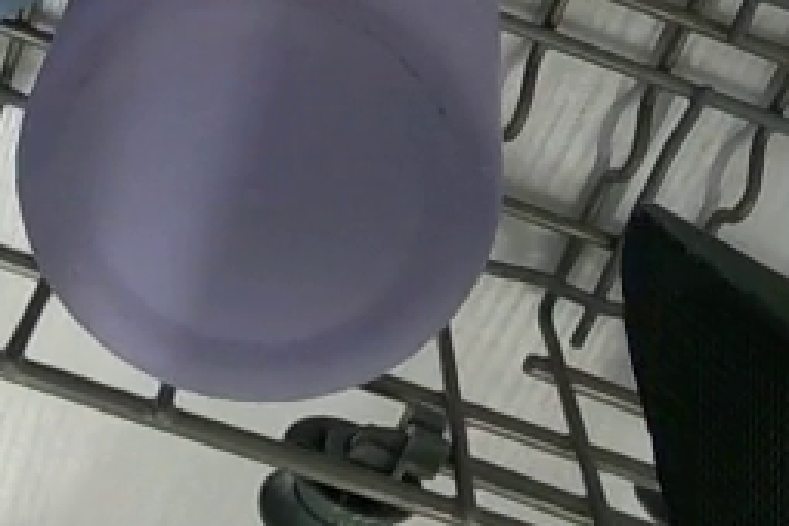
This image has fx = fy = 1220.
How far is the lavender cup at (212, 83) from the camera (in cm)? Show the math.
Real span ~ 5.9 cm
Edges: (35, 83), (502, 83)
Apparent span = 502 - 35 = 467 px
Depth = focal length * real span / apparent span = 1220 * 5.9 / 467 = 15.4 cm
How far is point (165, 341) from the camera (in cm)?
15.7
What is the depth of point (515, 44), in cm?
28.3
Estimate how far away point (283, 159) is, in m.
0.146
